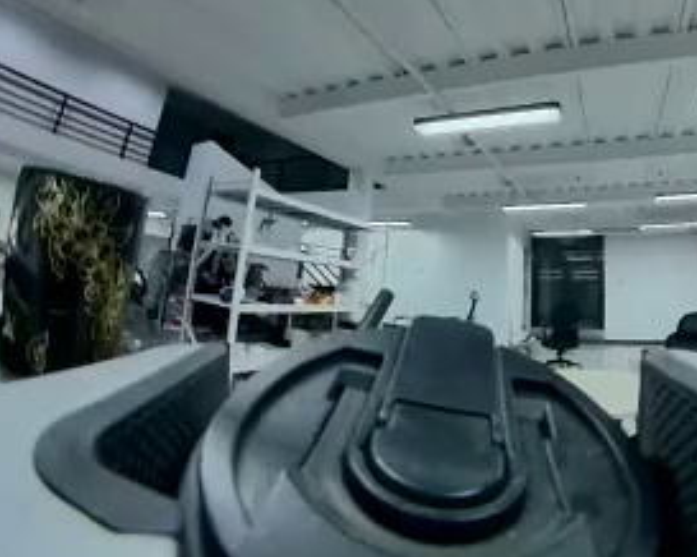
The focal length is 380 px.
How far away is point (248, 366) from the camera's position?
2.679 metres

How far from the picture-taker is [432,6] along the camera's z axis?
169.3cm

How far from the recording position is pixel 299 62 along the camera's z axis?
2.496 m

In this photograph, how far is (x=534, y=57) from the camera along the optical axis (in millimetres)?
1864

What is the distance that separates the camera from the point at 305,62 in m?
2.484

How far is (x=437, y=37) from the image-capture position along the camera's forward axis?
6.438 ft

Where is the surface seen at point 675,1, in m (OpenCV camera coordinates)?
(1.636, -1.333, 1.162)

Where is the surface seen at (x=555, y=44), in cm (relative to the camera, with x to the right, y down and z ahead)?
(121.7, -136.5, 178.9)

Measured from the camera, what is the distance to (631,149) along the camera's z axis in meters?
2.818

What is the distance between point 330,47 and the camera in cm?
225.2

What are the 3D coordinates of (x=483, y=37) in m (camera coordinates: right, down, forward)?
(0.768, -1.406, 1.868)

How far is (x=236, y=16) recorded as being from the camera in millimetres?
2042
